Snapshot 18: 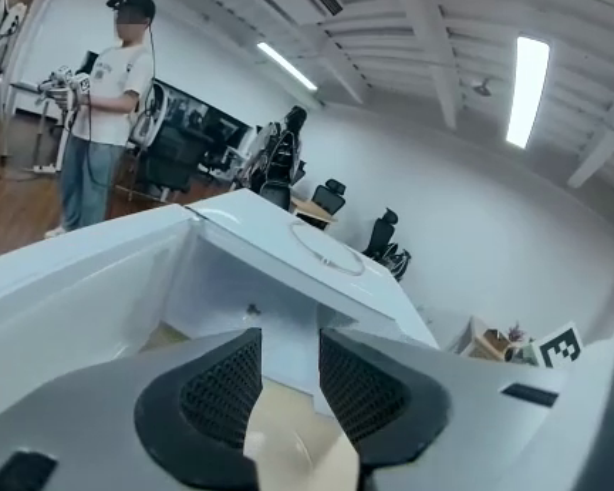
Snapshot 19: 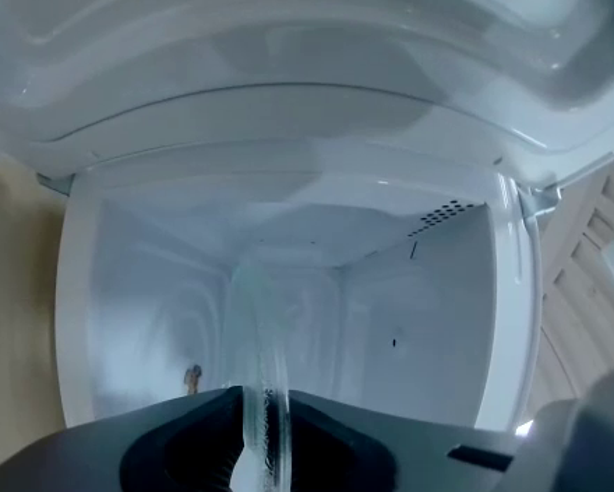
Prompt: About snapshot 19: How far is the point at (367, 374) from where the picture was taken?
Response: approximately 0.22 m

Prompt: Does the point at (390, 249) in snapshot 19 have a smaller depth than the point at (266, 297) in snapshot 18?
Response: yes

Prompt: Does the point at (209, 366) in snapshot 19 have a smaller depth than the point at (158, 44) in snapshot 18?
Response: yes

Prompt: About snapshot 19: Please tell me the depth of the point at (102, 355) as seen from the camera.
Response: approximately 0.06 m

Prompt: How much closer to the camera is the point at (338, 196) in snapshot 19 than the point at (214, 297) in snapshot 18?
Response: 0.35 m

